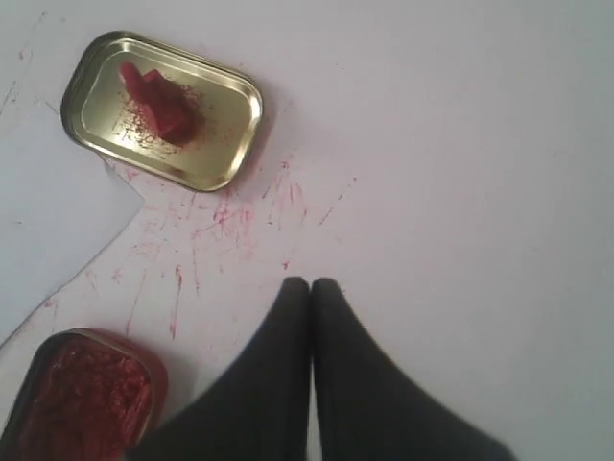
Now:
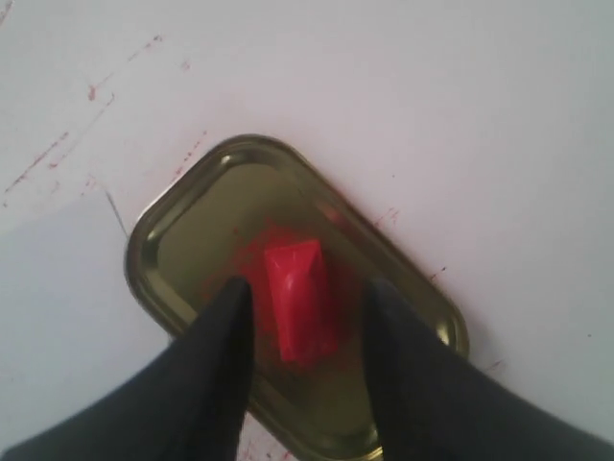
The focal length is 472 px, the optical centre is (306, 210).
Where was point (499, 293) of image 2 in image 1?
[277, 62]
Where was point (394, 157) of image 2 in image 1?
[192, 17]
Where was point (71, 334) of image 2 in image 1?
[51, 180]
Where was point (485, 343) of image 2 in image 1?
[279, 91]
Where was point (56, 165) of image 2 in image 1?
[14, 99]
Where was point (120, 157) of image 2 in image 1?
[46, 80]
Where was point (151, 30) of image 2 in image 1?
[40, 12]
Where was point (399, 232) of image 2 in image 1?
[209, 54]
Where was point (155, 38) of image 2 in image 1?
[43, 14]
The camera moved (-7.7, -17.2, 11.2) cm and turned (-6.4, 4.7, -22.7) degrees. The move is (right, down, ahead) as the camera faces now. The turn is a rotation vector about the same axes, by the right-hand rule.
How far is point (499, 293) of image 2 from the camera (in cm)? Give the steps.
In image 1: (277, 62)
Lens distortion: small
Corrected for the turn = (277, 62) rotated by (6.4, -4.7, 22.7) degrees = (310, -5)
Disparity in y = -5 - 293 = -298 px
Pixels from centre = -5 - 210 = -215 px
Depth = (focal length * move down - pixels from centre * move ahead) / disparity = (472 * (-17.2) - (-215) * 11.2) / (-298) = (-8118.4 - (-2408)) / (-298) = -5710.4 / (-298) = 19.2 cm
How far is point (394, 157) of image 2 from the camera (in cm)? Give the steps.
In image 1: (192, 17)
Lens distortion: small
Corrected for the turn = (192, 17) rotated by (6.4, -4.7, 22.7) degrees = (245, -91)
Disparity in y = -91 - 157 = -248 px
Pixels from centre = -91 - 210 = -301 px
Depth = (focal length * move down - pixels from centre * move ahead) / disparity = (472 * (-17.2) - (-301) * 11.2) / (-248) = (-8118.4 - (-3371.2)) / (-248) = -4747.2 / (-248) = 19.1 cm
